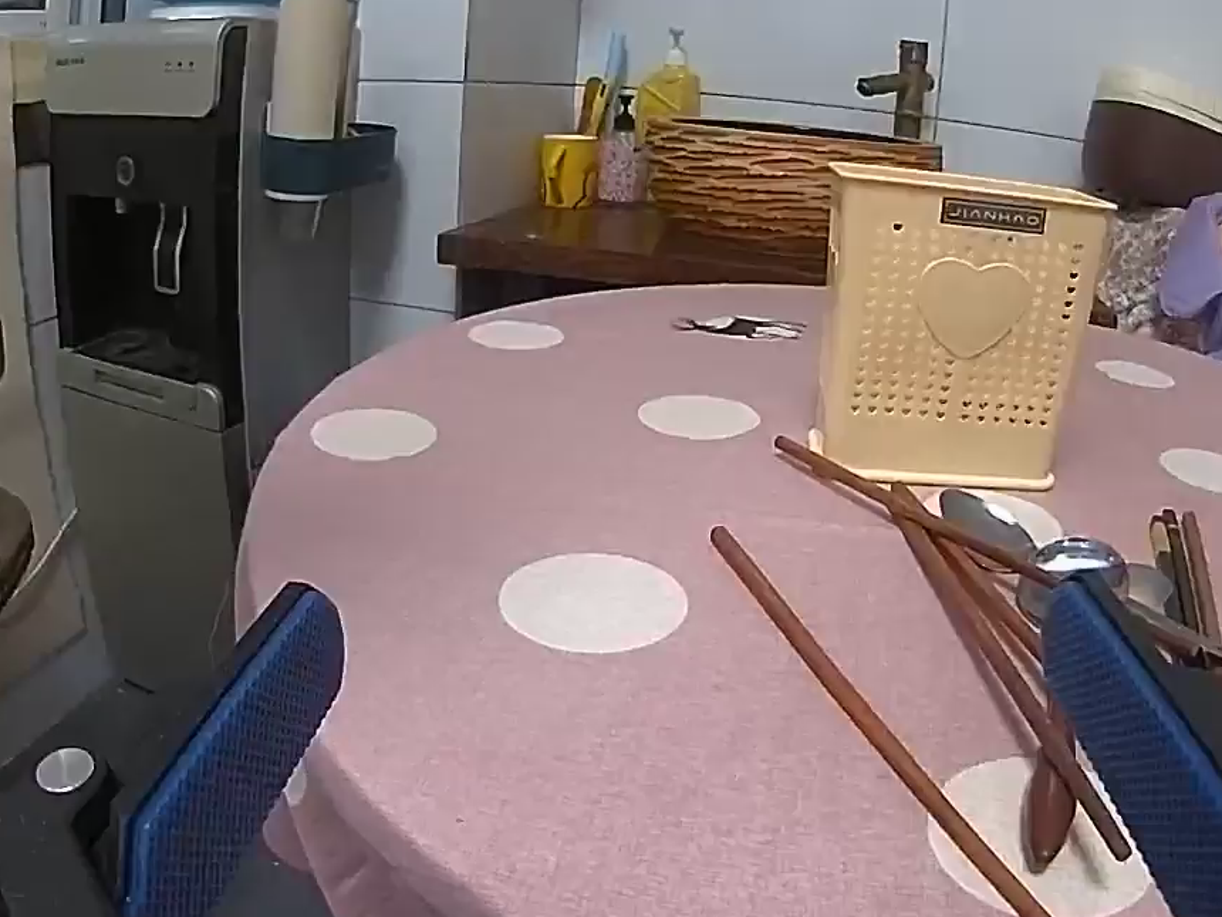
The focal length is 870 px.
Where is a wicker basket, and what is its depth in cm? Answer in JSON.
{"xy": [748, 179], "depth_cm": 96.7}
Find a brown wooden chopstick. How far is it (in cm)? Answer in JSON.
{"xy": [883, 738], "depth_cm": 24.7}
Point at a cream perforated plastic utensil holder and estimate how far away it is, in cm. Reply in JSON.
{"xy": [961, 283], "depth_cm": 40.8}
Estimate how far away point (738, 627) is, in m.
0.310
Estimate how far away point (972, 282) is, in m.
0.407
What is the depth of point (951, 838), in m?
0.208
